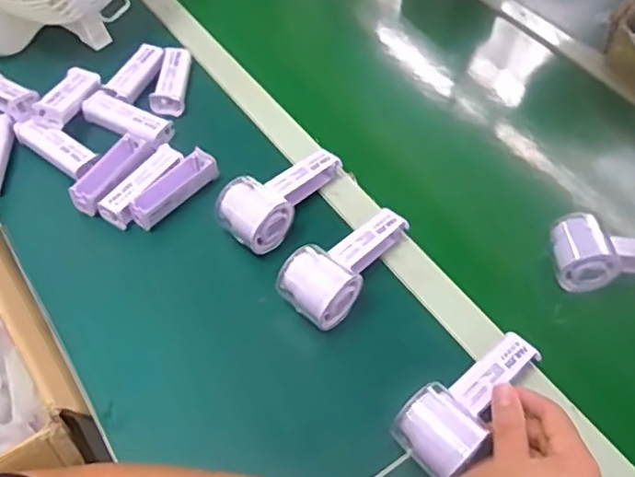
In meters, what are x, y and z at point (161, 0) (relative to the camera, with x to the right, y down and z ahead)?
(-0.232, -0.354, 0.909)

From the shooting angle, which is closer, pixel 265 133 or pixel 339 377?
pixel 339 377

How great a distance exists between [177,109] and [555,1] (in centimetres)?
70.5

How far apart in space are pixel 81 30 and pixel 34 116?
0.18 metres

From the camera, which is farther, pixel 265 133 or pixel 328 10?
pixel 328 10

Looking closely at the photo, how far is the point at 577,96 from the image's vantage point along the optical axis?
1.08m

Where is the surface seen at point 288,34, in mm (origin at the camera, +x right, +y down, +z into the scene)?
(-55, -384, 1148)

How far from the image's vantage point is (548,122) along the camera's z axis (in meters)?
1.19

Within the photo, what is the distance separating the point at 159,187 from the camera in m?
0.62

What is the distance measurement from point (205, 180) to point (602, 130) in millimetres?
728

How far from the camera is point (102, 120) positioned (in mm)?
695

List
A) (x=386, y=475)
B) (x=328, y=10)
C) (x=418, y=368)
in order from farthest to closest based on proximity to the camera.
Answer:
(x=328, y=10) → (x=418, y=368) → (x=386, y=475)

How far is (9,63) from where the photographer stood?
32.01 inches

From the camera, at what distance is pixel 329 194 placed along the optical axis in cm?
66.8

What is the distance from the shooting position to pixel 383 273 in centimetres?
60.3

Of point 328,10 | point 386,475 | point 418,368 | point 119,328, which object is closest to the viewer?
point 386,475

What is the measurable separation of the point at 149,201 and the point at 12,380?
1.139ft

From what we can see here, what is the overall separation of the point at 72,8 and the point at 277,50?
49.6 cm

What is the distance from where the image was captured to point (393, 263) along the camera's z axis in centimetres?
61.1

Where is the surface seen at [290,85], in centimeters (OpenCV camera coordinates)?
(-5.3, -29.8, 118.8)

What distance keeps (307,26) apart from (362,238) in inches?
26.48

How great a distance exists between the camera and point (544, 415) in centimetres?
46.0
